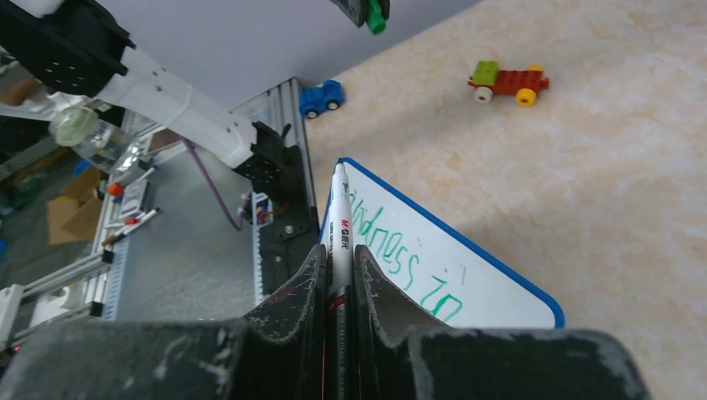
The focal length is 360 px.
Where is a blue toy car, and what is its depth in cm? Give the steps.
Pixel: (321, 98)
Endpoints: (299, 107), (343, 90)
Span in pixels = √((343 - 299)² + (107 - 90)²) = 47 px
Real span ≈ 9.5 cm
Distance = focal length × real span / span in pixels = 360 × 9.5 / 47 = 72.8 cm
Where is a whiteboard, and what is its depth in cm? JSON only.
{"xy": [475, 279], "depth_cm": 32.0}
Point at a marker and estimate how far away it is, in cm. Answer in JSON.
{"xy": [339, 217], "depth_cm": 14.7}
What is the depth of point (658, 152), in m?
0.44
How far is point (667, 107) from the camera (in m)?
0.46
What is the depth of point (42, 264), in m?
2.35
